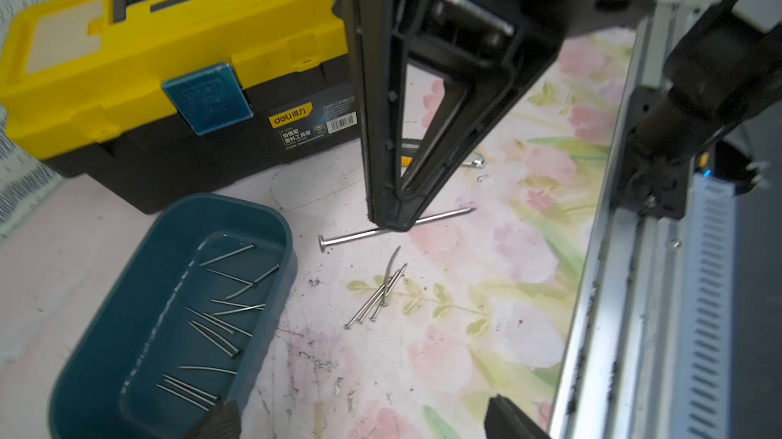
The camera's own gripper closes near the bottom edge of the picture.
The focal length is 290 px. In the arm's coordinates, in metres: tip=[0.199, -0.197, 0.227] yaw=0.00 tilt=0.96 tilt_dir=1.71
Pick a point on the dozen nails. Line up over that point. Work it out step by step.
Dozen nails: pixel (218, 322)
Going straight down, the gripper lands at: (406, 412)
Error right in the picture: about -0.206 m
Error up in the picture: about 0.087 m
Picture right, in the arm's axes = (cos(yaw), sin(yaw)) = (cos(0.00), sin(0.00)) = (1.000, 0.000)
Picture up, in the arm's axes = (-sin(yaw), cos(yaw)) = (0.000, 1.000)
Move = error right * picture right + error up * picture up = -0.206 * (1.000, 0.000) + 0.087 * (0.000, 1.000) = (-0.206, 0.087) m
Goal = tip + move = (0.199, -0.197) + (-0.206, 0.087) = (-0.007, -0.110) m
Length of the move = sqrt((-0.206)^2 + 0.087^2) = 0.224 m
Lined up to begin with (within 0.02 m)? 0.224 >= 0.02, so no
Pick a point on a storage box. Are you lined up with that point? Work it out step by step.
Storage box: pixel (88, 403)
Going straight down, the gripper lands at: (406, 412)
Error right in the picture: about -0.292 m
Error up in the picture: about 0.007 m
Picture right, in the arm's axes = (cos(yaw), sin(yaw)) = (cos(0.00), sin(0.00)) = (1.000, 0.000)
Picture up, in the arm's axes = (-sin(yaw), cos(yaw)) = (0.000, 1.000)
Move = error right * picture right + error up * picture up = -0.292 * (1.000, 0.000) + 0.007 * (0.000, 1.000) = (-0.292, 0.007) m
Goal = tip + move = (0.199, -0.197) + (-0.292, 0.007) = (-0.093, -0.190) m
Length of the move = sqrt((-0.292)^2 + 0.007^2) = 0.292 m
Lined up (within 0.02 m)? 0.292 >= 0.02, so no
